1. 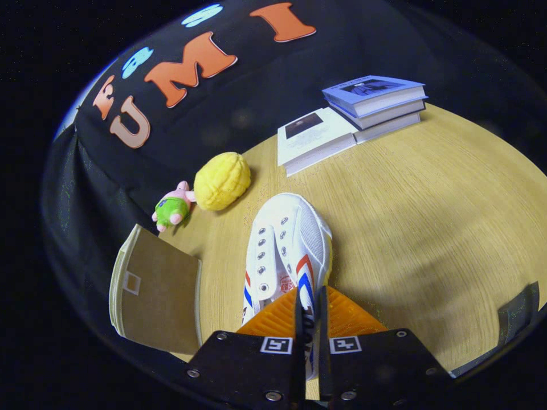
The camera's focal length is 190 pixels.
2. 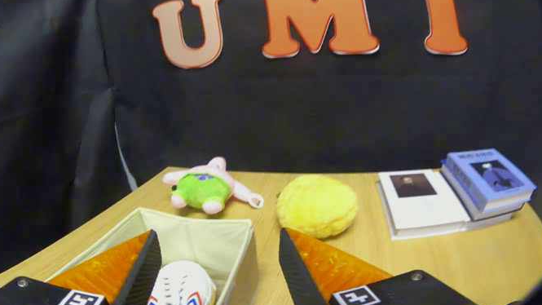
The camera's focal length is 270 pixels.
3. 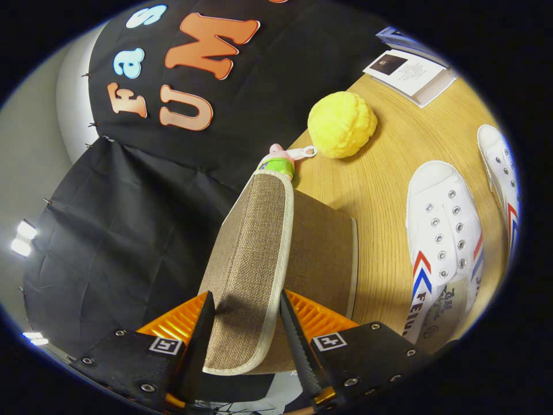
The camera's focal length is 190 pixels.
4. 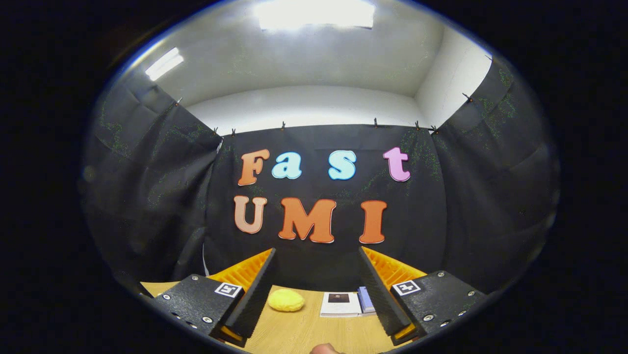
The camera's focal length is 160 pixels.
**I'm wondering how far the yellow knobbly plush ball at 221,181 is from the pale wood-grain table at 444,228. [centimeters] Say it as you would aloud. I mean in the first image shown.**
forty-two centimetres

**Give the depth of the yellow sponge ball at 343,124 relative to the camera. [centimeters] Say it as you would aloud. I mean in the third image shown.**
twenty-nine centimetres

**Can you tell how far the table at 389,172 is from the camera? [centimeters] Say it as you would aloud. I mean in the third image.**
twenty-seven centimetres

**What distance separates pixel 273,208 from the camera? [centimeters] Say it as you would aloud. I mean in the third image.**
seventeen centimetres

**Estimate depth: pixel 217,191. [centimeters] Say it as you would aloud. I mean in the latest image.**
one hundred twenty-one centimetres

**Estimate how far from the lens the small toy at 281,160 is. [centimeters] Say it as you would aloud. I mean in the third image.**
fifty-six centimetres

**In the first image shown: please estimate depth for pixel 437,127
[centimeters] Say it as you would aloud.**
twenty-three centimetres

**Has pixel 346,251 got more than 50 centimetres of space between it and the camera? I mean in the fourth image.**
yes

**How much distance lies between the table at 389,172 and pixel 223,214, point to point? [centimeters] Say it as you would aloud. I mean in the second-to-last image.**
one hundred four centimetres

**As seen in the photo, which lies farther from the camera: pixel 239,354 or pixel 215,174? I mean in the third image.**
pixel 215,174

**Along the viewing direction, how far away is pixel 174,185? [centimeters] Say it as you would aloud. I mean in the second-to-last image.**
one hundred eight centimetres

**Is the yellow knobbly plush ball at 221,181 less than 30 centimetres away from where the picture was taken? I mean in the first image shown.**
no

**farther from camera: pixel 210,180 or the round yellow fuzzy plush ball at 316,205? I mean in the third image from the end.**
pixel 210,180

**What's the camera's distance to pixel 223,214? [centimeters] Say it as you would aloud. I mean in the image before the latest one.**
one hundred sixteen centimetres

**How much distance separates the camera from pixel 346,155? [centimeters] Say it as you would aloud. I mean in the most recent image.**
one hundred fifteen centimetres

